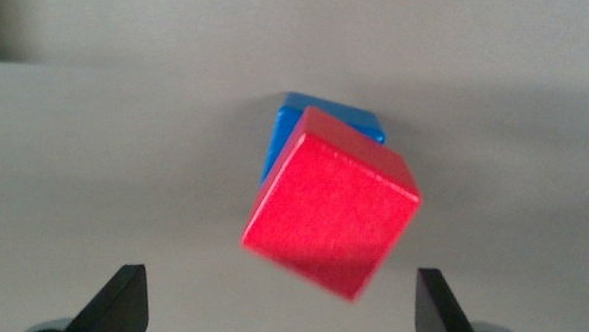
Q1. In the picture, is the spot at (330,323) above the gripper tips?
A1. no

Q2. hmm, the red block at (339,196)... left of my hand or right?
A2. right

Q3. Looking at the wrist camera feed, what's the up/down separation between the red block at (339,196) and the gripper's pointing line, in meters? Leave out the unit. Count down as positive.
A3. -0.030

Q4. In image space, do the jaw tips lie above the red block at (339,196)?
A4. no

